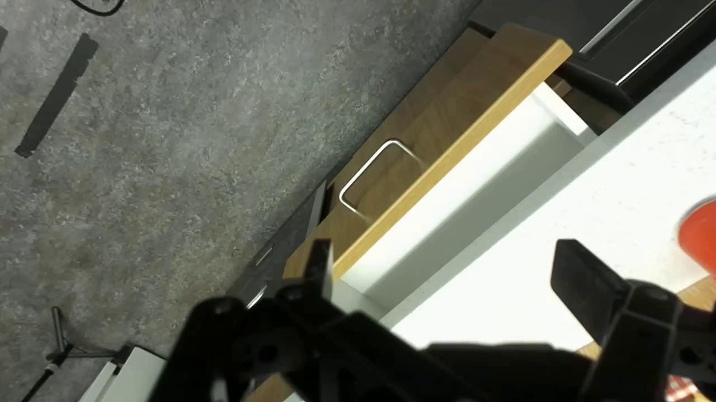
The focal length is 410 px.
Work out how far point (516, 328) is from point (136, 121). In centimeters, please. 125.7 cm.
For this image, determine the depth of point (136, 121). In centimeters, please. 127.8 cm.
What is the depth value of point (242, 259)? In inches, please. 60.5 in.
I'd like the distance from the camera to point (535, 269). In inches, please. 16.1 in.
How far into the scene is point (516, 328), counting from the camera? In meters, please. 0.455 m.
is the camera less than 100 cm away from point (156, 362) No.
